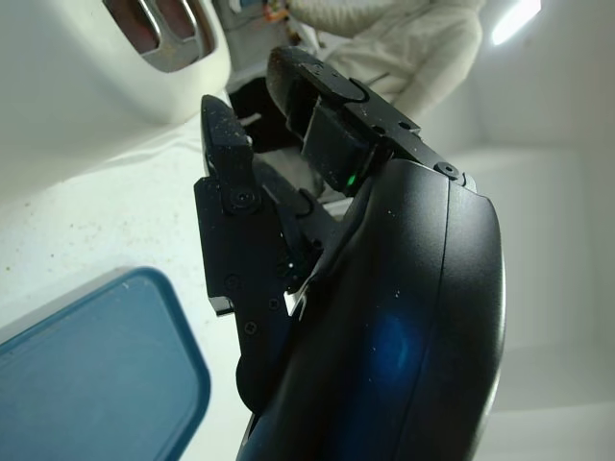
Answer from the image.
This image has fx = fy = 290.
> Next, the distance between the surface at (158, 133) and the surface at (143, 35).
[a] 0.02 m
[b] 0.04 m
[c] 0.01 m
b
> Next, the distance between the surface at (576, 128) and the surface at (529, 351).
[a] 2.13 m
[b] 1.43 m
a
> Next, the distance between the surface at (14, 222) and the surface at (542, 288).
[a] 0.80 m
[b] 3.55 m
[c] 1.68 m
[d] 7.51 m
b
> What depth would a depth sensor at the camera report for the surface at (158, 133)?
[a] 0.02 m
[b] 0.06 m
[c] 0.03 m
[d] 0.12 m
d
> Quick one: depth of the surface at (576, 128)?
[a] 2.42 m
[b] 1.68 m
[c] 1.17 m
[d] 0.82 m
a
